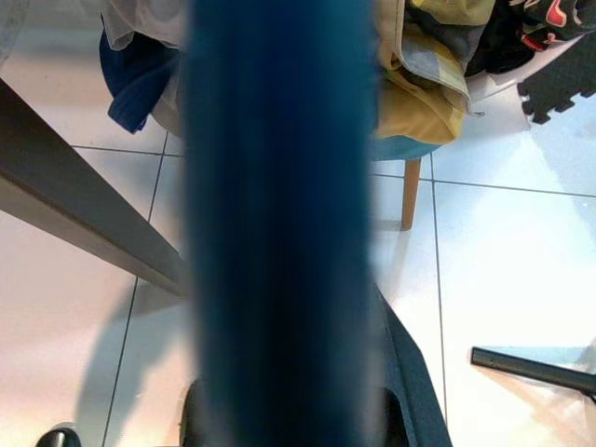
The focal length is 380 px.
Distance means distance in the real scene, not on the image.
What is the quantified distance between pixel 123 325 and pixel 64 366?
0.344ft

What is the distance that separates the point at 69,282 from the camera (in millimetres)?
632

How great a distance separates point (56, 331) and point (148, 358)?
0.159m

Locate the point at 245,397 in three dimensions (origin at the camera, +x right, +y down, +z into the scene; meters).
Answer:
(-0.009, 0.031, 0.065)

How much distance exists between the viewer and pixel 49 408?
23.05 inches

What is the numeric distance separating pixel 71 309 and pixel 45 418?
0.165m

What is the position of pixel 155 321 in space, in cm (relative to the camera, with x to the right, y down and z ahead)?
(-23.7, 17.4, 62.5)

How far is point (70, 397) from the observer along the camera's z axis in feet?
1.936

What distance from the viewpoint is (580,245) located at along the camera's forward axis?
2.344 feet

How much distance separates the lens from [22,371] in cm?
59.6

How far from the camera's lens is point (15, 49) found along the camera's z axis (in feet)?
2.541

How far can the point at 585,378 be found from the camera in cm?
62.8

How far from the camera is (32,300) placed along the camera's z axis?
2.042 ft

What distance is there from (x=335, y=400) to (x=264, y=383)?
1.3 centimetres

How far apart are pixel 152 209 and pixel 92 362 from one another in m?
0.268

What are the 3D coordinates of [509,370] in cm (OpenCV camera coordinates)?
(35.8, 25.7, 62.8)

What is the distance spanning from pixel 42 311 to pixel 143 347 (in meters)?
0.180

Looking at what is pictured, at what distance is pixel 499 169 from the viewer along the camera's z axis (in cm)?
74.1
